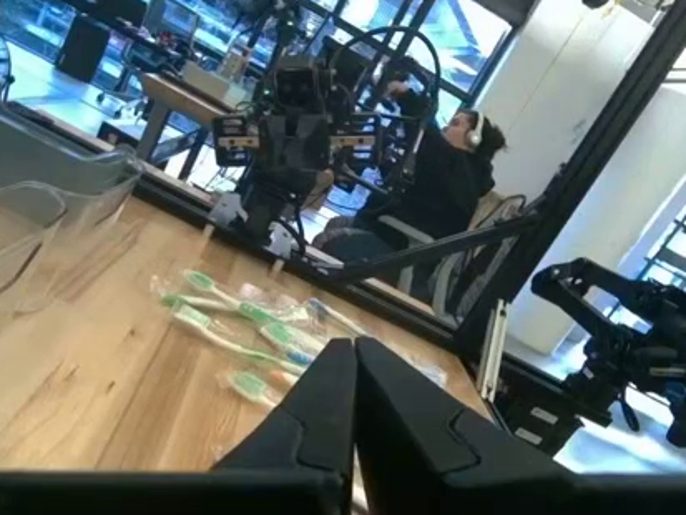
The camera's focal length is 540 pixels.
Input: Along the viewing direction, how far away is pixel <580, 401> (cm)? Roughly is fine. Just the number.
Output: 87
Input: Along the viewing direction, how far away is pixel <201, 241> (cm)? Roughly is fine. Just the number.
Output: 70
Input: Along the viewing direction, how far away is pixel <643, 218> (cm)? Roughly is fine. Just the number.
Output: 430
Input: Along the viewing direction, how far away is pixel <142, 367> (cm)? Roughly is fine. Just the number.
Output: 40
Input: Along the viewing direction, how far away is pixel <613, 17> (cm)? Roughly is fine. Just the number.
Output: 422
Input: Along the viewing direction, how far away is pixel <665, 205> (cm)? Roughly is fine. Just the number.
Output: 428
